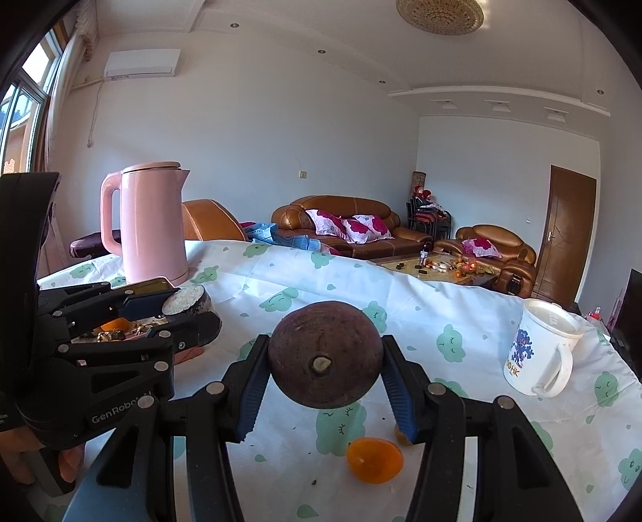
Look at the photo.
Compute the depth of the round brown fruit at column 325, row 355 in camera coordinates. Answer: ~0.09 m.
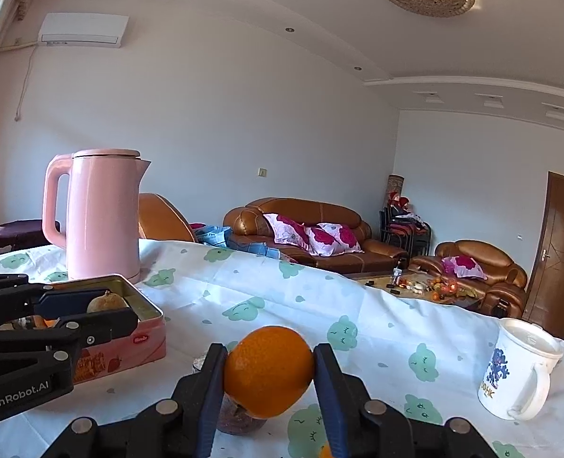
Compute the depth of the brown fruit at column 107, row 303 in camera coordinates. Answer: ~0.15 m.
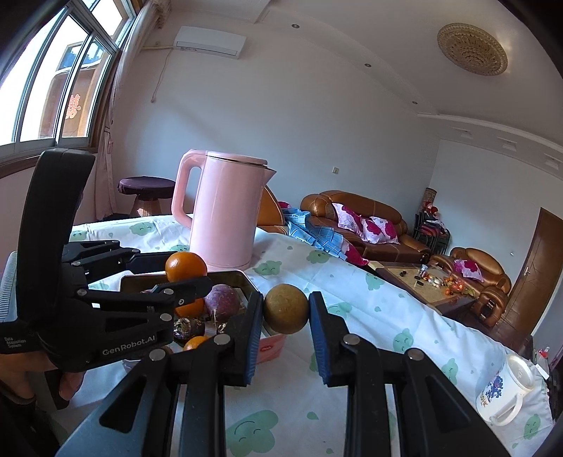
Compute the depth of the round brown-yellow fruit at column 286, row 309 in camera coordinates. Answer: ~0.11 m.
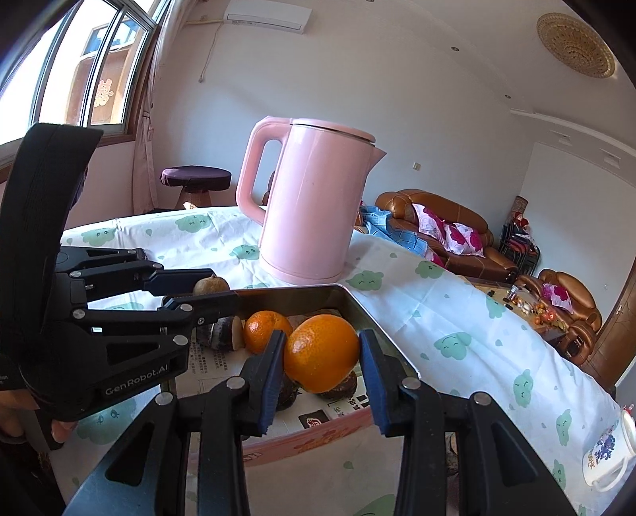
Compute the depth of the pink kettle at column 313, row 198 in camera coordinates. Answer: ~0.30 m.
